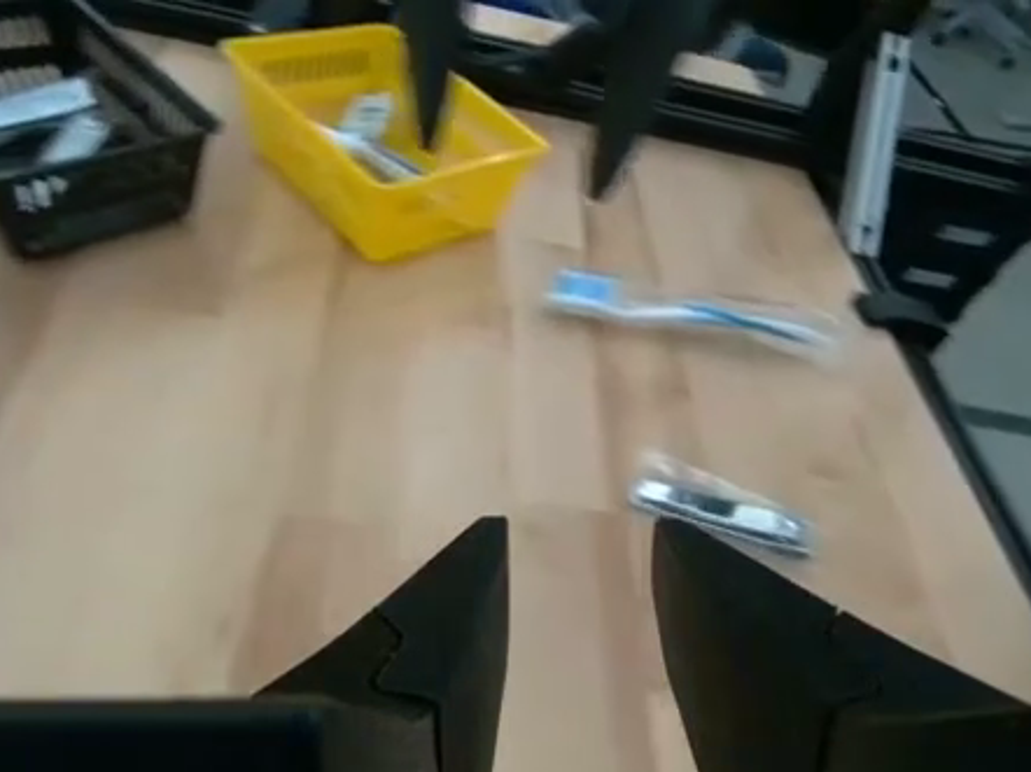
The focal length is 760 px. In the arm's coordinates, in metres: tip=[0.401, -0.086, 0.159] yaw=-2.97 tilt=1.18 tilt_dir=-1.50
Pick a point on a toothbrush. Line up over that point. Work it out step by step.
Toothbrush: at (689, 313)
Where the gripper would land: below the picture
Gap right in the picture ~ 0.115 m
Gap up in the picture ~ 0.277 m
Picture right, in the arm's axes = (cos(yaw), sin(yaw)) = (cos(-2.97), sin(-2.97)) = (-0.985, -0.171)
Picture up, in the arm's axes = (-sin(yaw), cos(yaw)) = (0.171, -0.985)
Move = gap right * picture right + gap up * picture up = 0.115 * (-0.985, -0.171) + 0.277 * (0.171, -0.985) = (-0.066, -0.293) m
Target = tip + move = (0.401, -0.086) + (-0.066, -0.293) = (0.335, -0.379) m
Length of the move = sqrt((-0.066)**2 + (-0.293)**2) = 0.300 m
Lined up before the move (within 0.02 m)? 0.300 >= 0.02, so no
